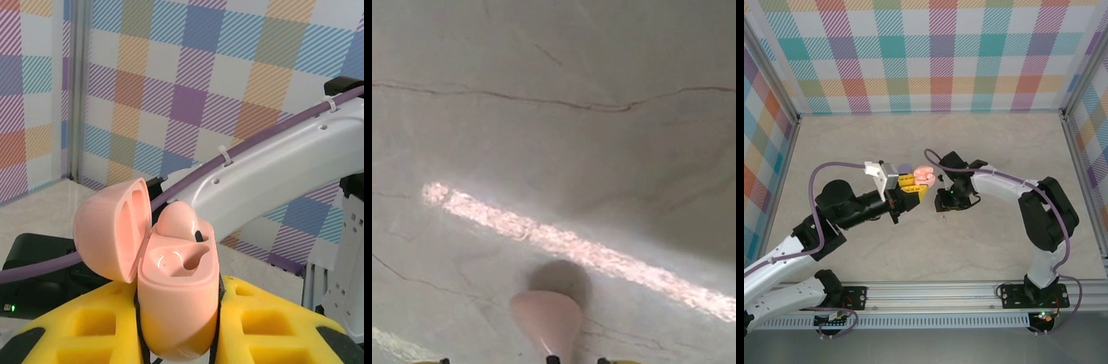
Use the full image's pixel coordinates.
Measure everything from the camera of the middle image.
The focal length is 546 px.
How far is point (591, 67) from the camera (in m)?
0.106
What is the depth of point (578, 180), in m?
0.115
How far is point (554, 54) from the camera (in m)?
0.108
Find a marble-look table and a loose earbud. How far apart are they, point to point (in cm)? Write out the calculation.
Marble-look table: pixel (494, 58), depth ≈ 11.3 cm
Loose earbud: pixel (546, 323), depth ≈ 12.0 cm
Offset across the image ≈ 5.8 cm
Depth offset = 12.0 - 11.3 = 0.7 cm
Distance = √(offset across the image² + depth offset²) = √(5.8² + 0.7²) = 5.8 cm
